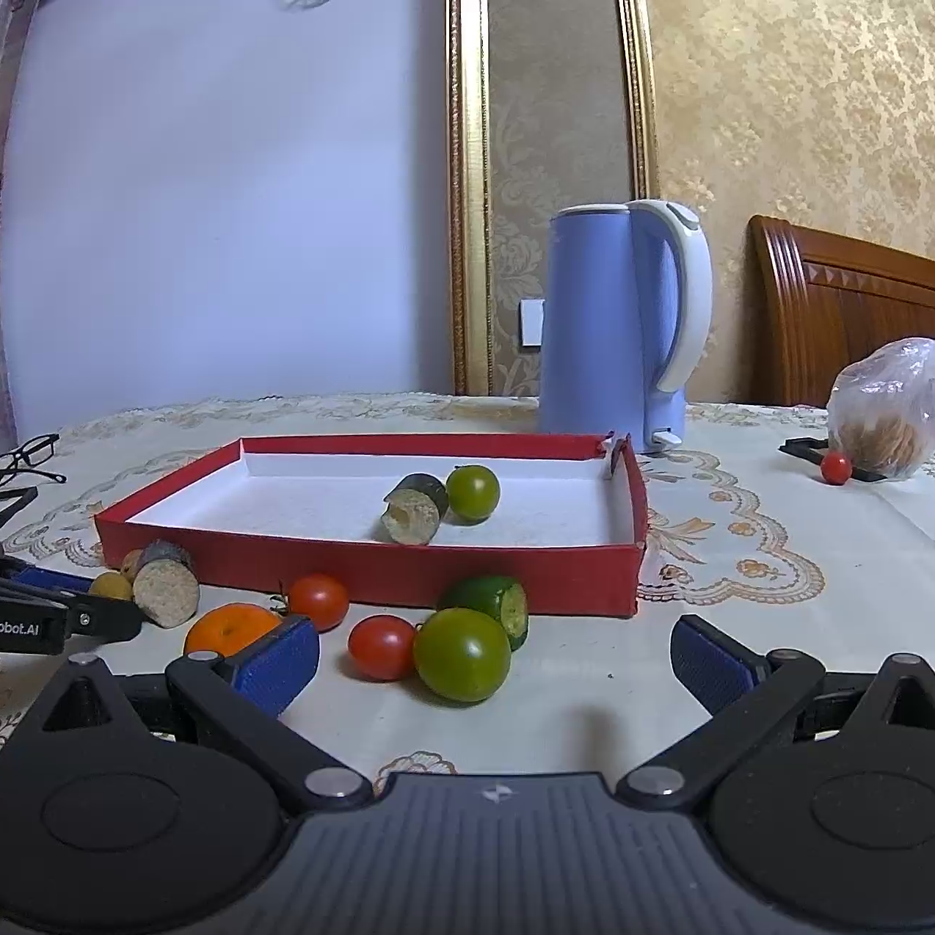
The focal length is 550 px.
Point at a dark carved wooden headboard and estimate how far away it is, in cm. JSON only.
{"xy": [842, 296], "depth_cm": 97.1}
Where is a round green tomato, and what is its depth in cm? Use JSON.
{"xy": [459, 647], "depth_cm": 18.0}
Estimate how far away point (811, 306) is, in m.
0.967
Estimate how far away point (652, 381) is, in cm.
46.7
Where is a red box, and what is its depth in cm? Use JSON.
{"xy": [263, 511], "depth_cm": 36.6}
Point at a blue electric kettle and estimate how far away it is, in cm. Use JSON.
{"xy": [626, 310], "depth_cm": 45.6}
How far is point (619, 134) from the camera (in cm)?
90.1
